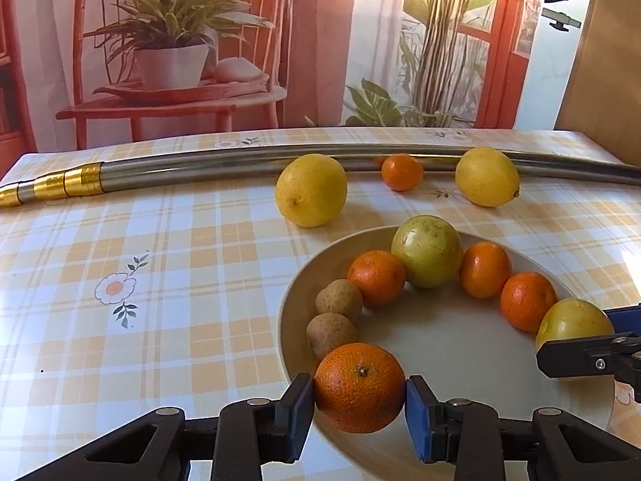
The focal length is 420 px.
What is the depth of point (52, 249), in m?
0.271
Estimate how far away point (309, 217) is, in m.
0.302
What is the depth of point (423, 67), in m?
0.723
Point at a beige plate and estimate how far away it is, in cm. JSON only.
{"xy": [446, 336], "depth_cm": 24.8}
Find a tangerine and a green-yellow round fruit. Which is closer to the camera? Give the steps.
Tangerine: pixel (360, 379), depth ≈ 14.5 cm
Green-yellow round fruit: pixel (310, 187), depth ≈ 29.1 cm
Depths: 14.5 < 29.1
Answer: tangerine
